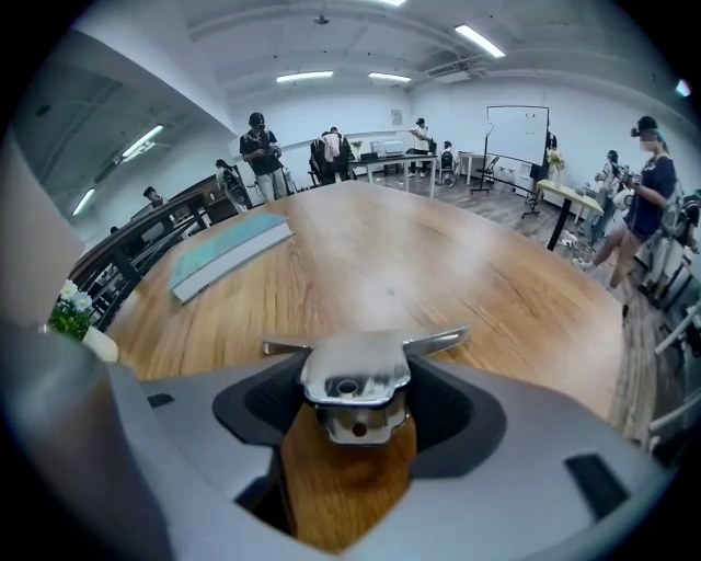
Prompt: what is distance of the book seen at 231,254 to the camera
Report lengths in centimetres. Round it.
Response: About 24 cm.

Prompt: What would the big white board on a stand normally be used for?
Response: It is normally used for writing or drawing with markers so that a group can see.

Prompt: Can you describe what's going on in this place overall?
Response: This is a wide fisheye view of a bright room with pale walls, where several people are standing around, some of them holding things in their hands. A wooden tabletop with a thick book on it fills the middle of the view, with the gripper in the foreground. Other tables, chairs and a whiteboard are spread around the room behind it.

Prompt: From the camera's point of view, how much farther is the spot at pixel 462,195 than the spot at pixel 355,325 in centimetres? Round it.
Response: About 249 cm.

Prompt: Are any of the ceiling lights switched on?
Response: Yes, several long ceiling lights are glowing.

